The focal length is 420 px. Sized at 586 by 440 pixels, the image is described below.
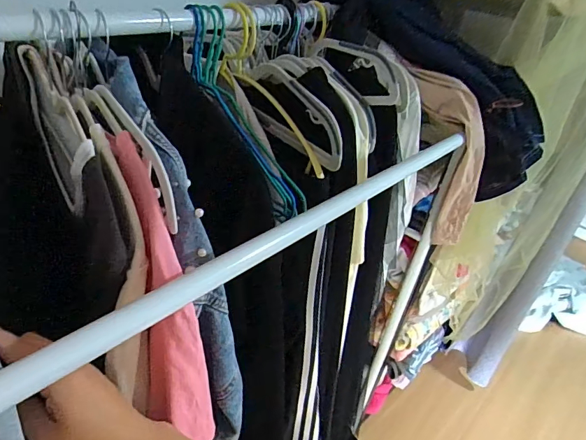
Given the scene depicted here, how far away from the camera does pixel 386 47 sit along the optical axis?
792mm

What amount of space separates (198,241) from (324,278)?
27.5 centimetres

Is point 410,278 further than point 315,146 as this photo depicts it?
Yes

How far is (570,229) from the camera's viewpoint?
1.47 m

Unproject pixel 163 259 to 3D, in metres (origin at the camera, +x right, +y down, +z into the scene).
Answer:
(-0.112, 0.034, 0.355)

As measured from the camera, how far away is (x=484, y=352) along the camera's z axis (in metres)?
1.78

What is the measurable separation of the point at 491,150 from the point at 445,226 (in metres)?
0.16

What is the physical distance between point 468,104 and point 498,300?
1.11 meters

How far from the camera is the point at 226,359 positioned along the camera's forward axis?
1.497 feet

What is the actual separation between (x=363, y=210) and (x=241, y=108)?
22.3 cm

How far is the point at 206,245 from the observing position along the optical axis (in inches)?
15.81

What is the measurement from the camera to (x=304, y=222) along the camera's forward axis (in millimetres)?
461

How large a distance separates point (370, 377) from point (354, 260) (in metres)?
0.70

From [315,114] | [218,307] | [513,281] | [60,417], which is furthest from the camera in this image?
[513,281]

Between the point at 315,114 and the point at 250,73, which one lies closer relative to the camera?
the point at 315,114

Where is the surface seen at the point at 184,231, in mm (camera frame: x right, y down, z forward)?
(-101, 11, 389)

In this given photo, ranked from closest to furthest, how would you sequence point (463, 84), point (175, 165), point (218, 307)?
point (175, 165) → point (218, 307) → point (463, 84)

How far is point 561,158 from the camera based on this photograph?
54.13 inches

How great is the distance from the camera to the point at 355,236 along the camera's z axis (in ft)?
2.04

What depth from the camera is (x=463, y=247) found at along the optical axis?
108.3cm

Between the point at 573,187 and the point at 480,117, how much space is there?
805 mm

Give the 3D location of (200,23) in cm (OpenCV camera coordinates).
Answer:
(-11.5, -24.2, 52.5)
